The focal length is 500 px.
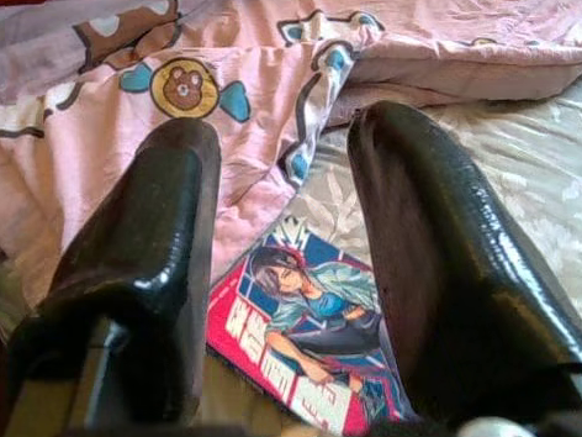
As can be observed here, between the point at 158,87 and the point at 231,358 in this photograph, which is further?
the point at 158,87

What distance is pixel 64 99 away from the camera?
0.522 m

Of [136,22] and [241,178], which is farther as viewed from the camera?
[136,22]

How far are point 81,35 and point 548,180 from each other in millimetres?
590

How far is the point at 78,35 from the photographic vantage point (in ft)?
2.032

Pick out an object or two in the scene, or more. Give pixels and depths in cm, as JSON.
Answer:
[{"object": "comic book", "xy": [307, 336], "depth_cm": 40.4}]

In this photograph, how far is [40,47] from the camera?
59.4 cm

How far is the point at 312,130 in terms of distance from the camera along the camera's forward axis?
52.7 centimetres

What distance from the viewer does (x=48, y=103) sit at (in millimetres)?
513

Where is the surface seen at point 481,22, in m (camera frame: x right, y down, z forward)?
(0.290, -0.299, 0.761)

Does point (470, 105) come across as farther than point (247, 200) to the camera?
Yes

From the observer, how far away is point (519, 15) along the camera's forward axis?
77.9 cm

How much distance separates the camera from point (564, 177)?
0.570 m

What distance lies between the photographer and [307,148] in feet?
1.740

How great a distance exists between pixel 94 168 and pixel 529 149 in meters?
0.493

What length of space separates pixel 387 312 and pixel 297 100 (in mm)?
467

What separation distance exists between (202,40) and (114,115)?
0.233 meters

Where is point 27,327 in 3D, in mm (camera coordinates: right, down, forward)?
(-37, 15, 68)
